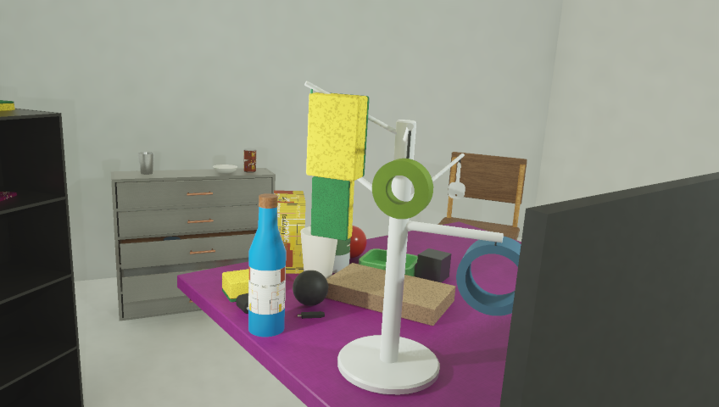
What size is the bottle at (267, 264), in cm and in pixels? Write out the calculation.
True size ~ 23.6 cm
Endpoints: (267, 193), (267, 336)
Size in the image = 336 - 193 = 143 px
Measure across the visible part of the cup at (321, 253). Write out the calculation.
True size ~ 6.5 cm
Endpoints: (302, 250), (334, 255)
Size in the image = sqrt((334 - 302)**2 + (255 - 250)**2) = 32 px
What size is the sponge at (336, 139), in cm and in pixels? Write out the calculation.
True size ~ 10.8 cm
Endpoints: (334, 178), (339, 93)
Size in the image = sqrt((339 - 334)**2 + (178 - 93)**2) = 85 px
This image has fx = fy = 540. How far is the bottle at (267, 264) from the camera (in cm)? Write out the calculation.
Distance = focal length * true size / size in the image = 540 * 23.6 / 143 = 89.1 cm
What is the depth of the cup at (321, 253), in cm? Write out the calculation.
Distance = focal length * true size / size in the image = 540 * 6.5 / 32 = 109.7 cm
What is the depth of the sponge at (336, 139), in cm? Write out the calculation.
Distance = focal length * true size / size in the image = 540 * 10.8 / 85 = 68.6 cm
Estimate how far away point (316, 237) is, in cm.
107.0
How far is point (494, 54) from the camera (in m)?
3.975
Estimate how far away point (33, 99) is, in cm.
284.4
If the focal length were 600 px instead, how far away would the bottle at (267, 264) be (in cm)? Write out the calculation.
Distance = focal length * true size / size in the image = 600 * 23.6 / 143 = 99.0 cm
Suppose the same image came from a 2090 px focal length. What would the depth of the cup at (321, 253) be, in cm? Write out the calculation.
Distance = focal length * true size / size in the image = 2090 * 6.5 / 32 = 424.5 cm
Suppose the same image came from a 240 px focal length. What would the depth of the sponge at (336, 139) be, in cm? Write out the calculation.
Distance = focal length * true size / size in the image = 240 * 10.8 / 85 = 30.5 cm
